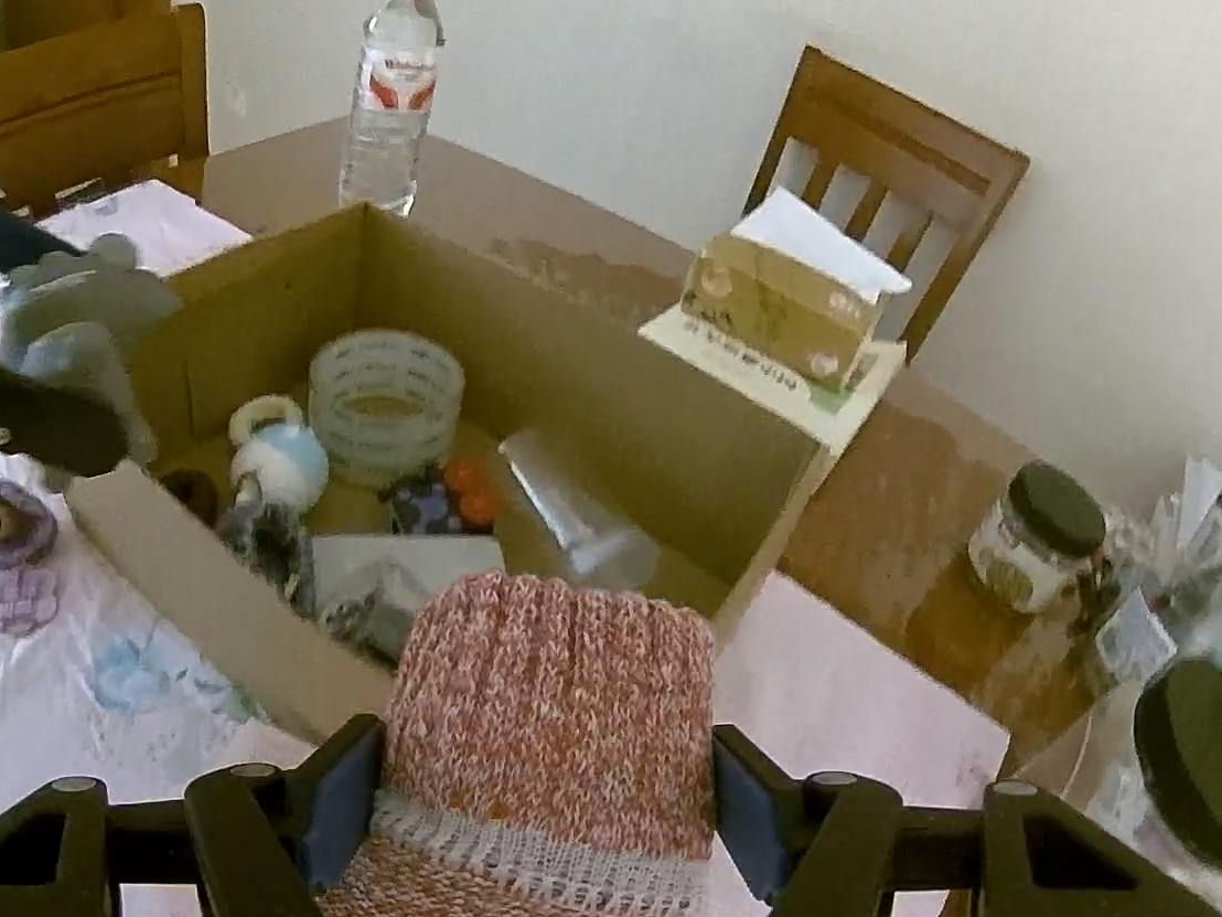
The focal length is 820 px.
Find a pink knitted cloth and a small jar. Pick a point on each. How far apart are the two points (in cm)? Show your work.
Pink knitted cloth: pixel (547, 792), depth ≈ 11.9 cm
Small jar: pixel (1043, 529), depth ≈ 42.2 cm
Difference across the image ≈ 29.6 cm
Depth difference = 42.2 - 11.9 = 30.3 cm
Distance = √(difference across the image² + depth difference²) = √(29.6² + 30.3²) = 42.4 cm
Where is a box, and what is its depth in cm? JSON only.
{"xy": [785, 285], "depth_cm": 53.0}
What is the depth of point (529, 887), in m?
0.112
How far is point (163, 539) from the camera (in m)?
0.276
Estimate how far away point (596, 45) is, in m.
1.262
